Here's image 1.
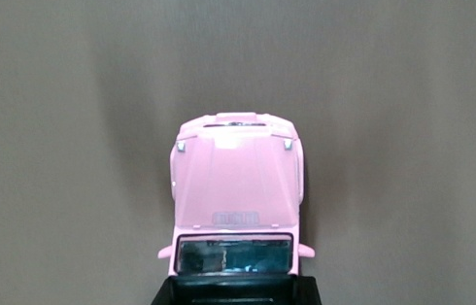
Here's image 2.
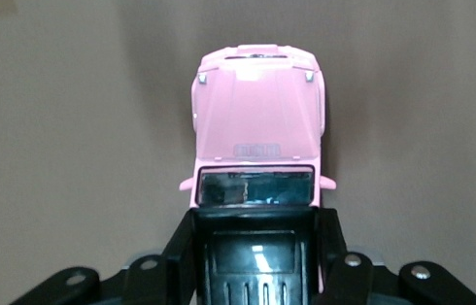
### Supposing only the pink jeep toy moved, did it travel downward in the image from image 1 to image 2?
no

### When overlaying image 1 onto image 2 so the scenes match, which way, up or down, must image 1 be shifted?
up

